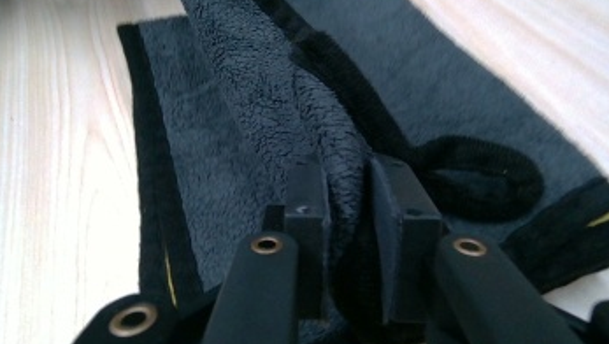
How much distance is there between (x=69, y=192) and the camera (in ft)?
0.56

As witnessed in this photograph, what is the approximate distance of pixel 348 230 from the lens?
0.280 ft

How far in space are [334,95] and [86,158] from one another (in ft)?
0.43

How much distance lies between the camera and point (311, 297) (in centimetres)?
7.2

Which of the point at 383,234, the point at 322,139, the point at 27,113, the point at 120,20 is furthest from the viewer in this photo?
the point at 120,20

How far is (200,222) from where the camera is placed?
0.422ft

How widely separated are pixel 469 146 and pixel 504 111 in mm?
26

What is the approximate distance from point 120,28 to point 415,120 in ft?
0.62

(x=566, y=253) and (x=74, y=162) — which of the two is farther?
(x=74, y=162)

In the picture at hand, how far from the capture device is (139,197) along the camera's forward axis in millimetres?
162

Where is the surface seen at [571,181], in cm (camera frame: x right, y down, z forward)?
(6.6, 0.2, 9.3)

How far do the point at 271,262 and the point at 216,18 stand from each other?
4.98 inches

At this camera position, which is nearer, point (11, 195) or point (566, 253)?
point (566, 253)

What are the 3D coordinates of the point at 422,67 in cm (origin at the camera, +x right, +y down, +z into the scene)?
(4.6, -4.1, 14.6)

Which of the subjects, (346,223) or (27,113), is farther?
(27,113)

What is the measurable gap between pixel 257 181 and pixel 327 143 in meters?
0.04

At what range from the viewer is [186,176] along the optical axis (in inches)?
5.80

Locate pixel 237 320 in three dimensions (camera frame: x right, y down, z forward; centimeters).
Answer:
(-0.9, 1.9, 5.1)

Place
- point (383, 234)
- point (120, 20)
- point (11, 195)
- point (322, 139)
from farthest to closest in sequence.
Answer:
point (120, 20) > point (11, 195) > point (322, 139) > point (383, 234)

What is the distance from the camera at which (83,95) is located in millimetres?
206

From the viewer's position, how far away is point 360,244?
0.279ft

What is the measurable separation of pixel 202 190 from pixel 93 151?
0.08 m

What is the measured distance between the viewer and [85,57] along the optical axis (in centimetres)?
22.6
